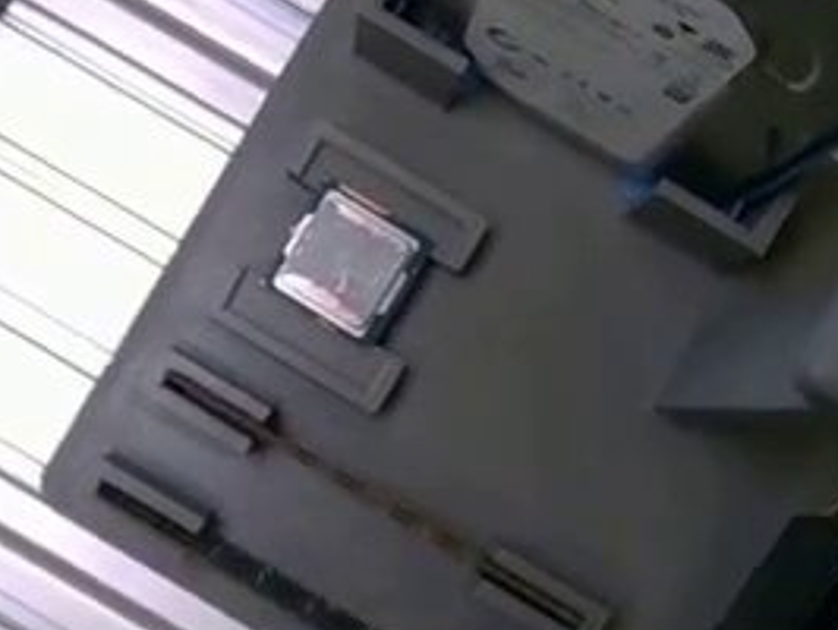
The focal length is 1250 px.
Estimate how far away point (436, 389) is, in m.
0.363
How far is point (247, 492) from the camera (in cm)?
36.4
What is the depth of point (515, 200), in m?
0.362
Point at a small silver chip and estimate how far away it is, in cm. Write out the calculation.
Position in the image: (351, 259)
Edges: (294, 228), (399, 298)
Apparent span = √((399 - 294)² + (298 - 228)²) = 126 px
True span ≈ 3.5 cm
Distance from the camera = focal length × true span / apparent span = 1250 × 3.5 / 126 = 34.7 cm
